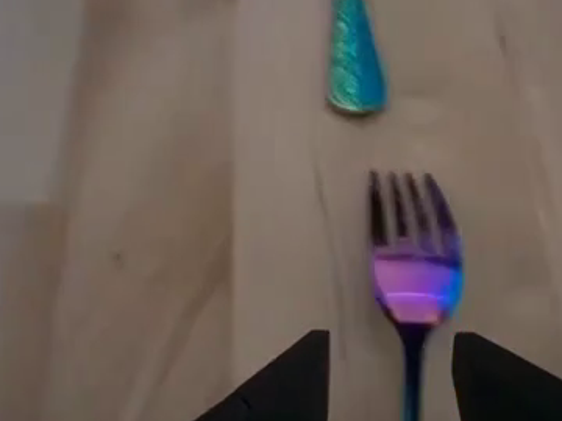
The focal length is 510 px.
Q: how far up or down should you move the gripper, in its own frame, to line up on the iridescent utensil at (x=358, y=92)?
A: up: 5.4 cm
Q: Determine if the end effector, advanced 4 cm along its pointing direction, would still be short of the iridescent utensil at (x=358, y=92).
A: yes
